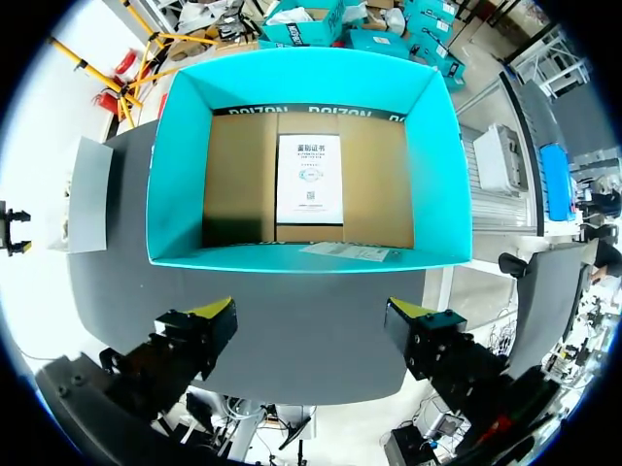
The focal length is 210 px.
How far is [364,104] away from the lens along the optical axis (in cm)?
30.4

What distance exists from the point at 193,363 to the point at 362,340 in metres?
0.37

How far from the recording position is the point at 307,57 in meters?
0.20

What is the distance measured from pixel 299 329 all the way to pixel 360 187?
0.28m

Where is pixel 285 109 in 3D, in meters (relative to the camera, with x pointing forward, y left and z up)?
(0.325, 0.052, 0.225)

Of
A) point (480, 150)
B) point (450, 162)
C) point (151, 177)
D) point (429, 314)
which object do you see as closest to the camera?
point (429, 314)

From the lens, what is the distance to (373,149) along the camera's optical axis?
0.34 m

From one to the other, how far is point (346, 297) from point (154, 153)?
1.238 feet

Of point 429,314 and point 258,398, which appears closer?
point 429,314

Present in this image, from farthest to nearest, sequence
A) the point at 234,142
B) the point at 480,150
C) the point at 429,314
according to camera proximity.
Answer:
the point at 480,150, the point at 234,142, the point at 429,314

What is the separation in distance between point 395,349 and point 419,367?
1.204ft

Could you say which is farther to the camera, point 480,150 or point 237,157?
point 480,150

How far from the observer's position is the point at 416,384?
1134mm

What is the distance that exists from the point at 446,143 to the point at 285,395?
0.58 m

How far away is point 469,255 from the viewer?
7.88 inches

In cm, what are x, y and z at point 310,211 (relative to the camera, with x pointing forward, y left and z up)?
(34.6, 0.5, 3.4)

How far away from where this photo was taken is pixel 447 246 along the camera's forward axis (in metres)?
0.25

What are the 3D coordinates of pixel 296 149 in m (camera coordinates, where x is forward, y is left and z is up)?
(0.343, 0.030, 0.147)

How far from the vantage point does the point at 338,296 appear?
13.86 inches

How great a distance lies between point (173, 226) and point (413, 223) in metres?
0.40

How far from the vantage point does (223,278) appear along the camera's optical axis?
0.35m

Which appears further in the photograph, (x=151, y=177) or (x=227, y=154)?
(x=227, y=154)

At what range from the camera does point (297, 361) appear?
353mm
